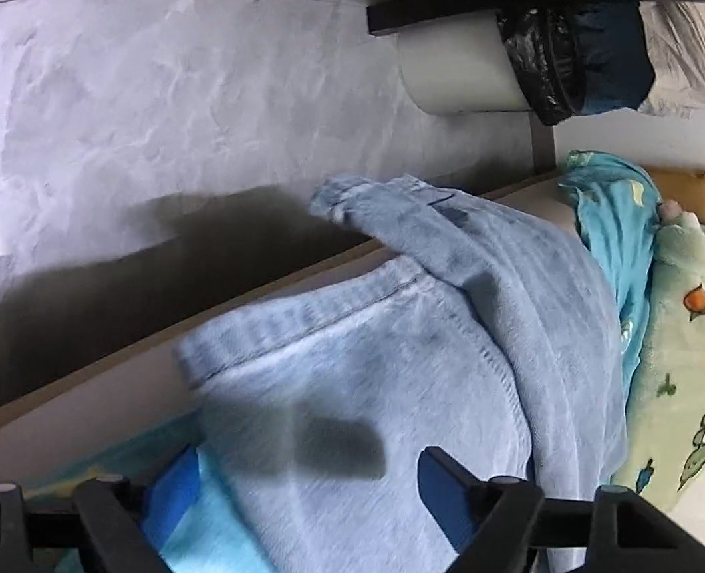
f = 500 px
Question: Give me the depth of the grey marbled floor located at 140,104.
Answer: 43.4 centimetres from the camera.

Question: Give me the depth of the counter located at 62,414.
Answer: 19.8 centimetres from the camera.

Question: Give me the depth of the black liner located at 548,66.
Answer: 61.1 centimetres from the camera.

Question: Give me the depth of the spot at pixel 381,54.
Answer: 72.0 centimetres from the camera.

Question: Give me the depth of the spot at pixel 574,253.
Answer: 37.0 centimetres from the camera.

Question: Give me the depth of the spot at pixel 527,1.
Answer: 53.7 centimetres from the camera.

